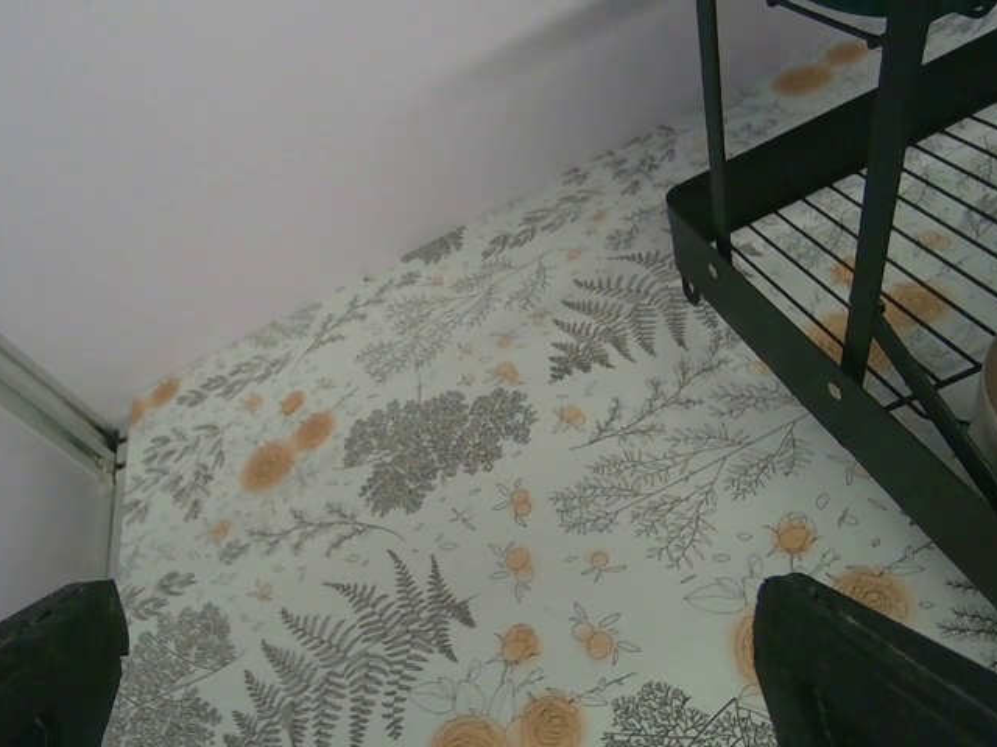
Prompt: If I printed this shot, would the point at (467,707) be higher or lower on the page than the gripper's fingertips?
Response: Lower.

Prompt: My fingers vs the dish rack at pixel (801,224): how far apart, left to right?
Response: 0.231 m right.

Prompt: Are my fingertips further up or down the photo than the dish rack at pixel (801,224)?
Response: Down.

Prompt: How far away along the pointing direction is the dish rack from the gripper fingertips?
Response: About 0.350 m.

